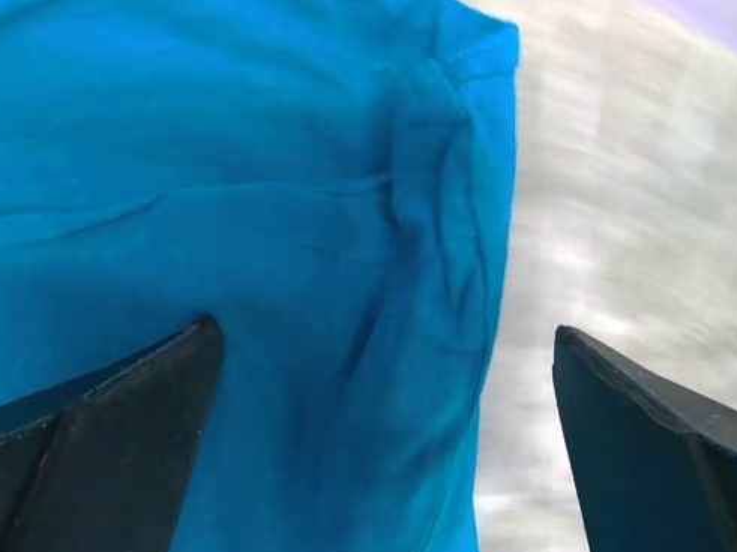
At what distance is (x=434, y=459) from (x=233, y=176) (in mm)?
103

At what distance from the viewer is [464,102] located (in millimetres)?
170

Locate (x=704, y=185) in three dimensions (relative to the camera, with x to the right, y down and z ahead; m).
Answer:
(0.146, -0.039, 0.244)

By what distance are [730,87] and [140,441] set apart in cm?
26.4

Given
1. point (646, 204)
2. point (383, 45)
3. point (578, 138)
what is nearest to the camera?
point (383, 45)

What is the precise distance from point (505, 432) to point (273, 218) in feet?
0.380

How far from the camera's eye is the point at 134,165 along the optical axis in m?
0.140

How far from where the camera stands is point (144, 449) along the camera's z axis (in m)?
0.112

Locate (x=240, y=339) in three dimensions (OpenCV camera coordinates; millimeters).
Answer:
(-33, 17, 156)

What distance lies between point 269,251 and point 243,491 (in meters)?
0.065

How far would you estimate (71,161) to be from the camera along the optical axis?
0.440ft

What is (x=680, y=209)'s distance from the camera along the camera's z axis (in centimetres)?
23.8

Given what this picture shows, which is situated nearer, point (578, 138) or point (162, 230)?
point (162, 230)

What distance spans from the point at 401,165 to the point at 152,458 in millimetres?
99

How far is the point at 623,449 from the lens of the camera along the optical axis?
0.098 m

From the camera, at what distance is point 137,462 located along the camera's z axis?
0.110m

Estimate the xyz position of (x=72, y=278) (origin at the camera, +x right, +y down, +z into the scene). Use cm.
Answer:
(-6.7, 0.0, 13.7)

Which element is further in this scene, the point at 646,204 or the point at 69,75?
the point at 646,204

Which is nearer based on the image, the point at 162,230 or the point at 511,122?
the point at 162,230

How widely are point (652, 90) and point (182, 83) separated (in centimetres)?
17.6

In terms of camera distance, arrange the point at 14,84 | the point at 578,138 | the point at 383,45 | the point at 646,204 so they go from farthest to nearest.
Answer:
the point at 646,204
the point at 578,138
the point at 383,45
the point at 14,84

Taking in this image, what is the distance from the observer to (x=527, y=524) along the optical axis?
22.2 centimetres

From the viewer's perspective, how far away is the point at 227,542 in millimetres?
158
